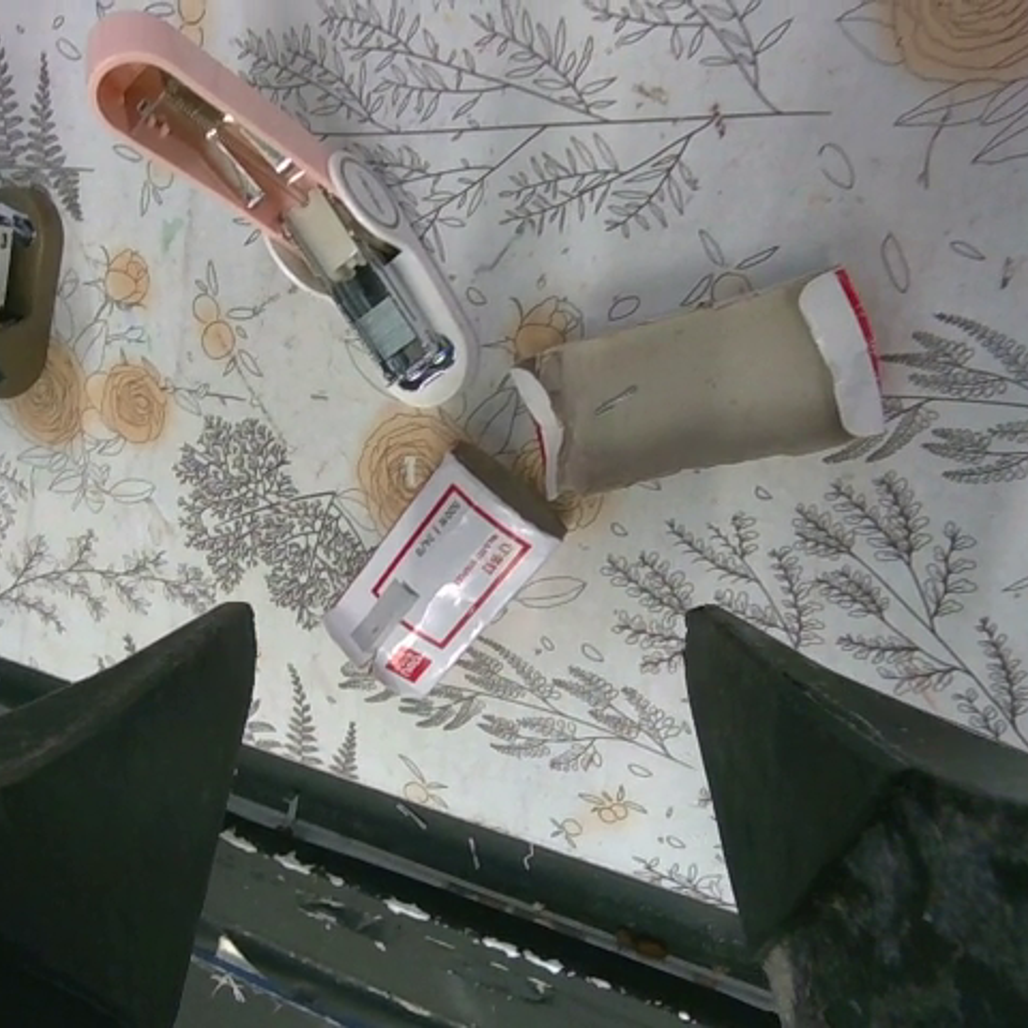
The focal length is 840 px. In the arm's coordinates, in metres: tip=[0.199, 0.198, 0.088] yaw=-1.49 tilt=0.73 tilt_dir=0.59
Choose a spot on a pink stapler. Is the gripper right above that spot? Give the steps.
Pink stapler: at (339, 234)
Where the gripper would land: (597, 521)
Offset right in the picture ≈ -0.063 m
Offset up in the picture ≈ 0.073 m
Picture right, in the arm's axes = (cos(yaw), sin(yaw)) = (cos(-1.49), sin(-1.49)) = (0.081, -0.997)
Picture up, in the arm's axes = (-sin(yaw), cos(yaw)) = (0.997, 0.081)
Move = offset right * picture right + offset up * picture up = -0.063 * (0.081, -0.997) + 0.073 * (0.997, 0.081) = (0.068, 0.069) m
Goal = tip + move = (0.199, 0.198) + (0.068, 0.069) = (0.267, 0.267) m
Length of the move = sqrt(0.068^2 + 0.069^2) = 0.097 m
Lined up (within 0.02 m)? 0.097 >= 0.02, so no
